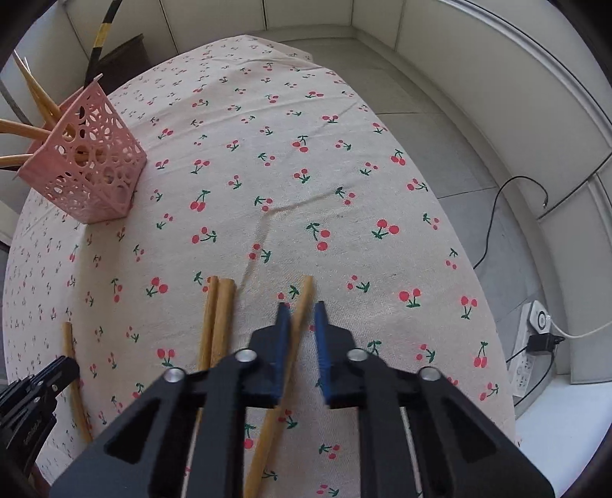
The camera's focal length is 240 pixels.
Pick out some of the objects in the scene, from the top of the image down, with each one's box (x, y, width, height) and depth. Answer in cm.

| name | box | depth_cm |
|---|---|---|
| wooden stick | [197, 276, 22, 95] | 11.3 |
| wooden stick | [210, 278, 25, 89] | 12.4 |

